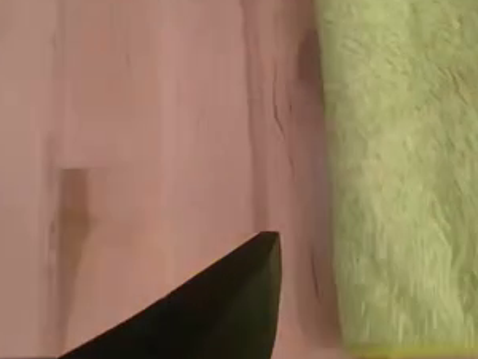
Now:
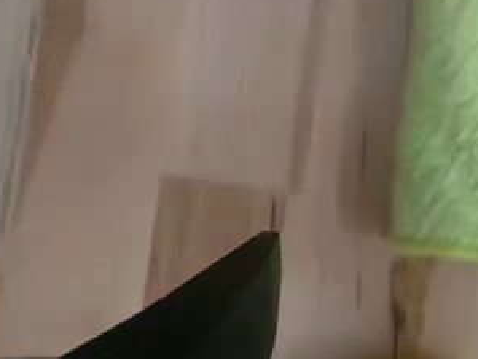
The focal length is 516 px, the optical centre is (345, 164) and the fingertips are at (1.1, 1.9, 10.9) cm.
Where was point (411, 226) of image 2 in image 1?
[354, 334]
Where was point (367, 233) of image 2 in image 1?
[329, 346]
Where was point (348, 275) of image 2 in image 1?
out of view
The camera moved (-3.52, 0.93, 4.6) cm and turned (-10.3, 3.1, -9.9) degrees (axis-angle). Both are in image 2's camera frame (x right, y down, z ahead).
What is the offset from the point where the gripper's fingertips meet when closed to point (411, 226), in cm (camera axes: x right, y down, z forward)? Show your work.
Match in image 1: (354, 334)
Lens distortion: small
Without the rotation = (354, 334) rotated by (10.3, -3.1, 9.9) degrees = (306, 233)
Parallax in x = 306 - 411 = -105 px
Pixels from centre = 306 - 345 = -39 px
Depth = (focal length · move right - pixels from centre · move ahead) / parallax = (516 · (-3.52) - (-39) · 4.6) / (-105) = (-1816.32 - (-179.4)) / (-105) = -1636.92 / (-105) = 15.6 cm
Right of the camera = (x - centre x) · depth / focal length = (411 - 345) · 15.6 / 516 = 2.0 cm
Down from the camera = (y - centre y) · depth / focal length = (226 - 164) · 15.6 / 516 = 1.9 cm
Offset = (right, down, depth) - fingertips = (2.0, 1.9, 15.6) - (1.1, 1.9, 10.9) = (0.9, 0.0, 4.7) cm
Between the fingers? no
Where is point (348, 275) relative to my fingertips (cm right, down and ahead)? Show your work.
Match in image 1: out of view, so can't triangulate
Depth by eye ≈ 16.0 cm
Right of the camera = (x - centre x) · depth / focal length = (348 - 345) · 16.0 / 516 = 0.1 cm
Down from the camera = (y - centre y) · depth / focal length = (275 - 164) · 16.0 / 516 = 3.4 cm
Offset = (right, down, depth) - fingertips = (0.1, 3.4, 16.0) - (1.1, 1.9, 10.9) = (-1.0, 1.5, 5.1) cm
Between the fingers? no
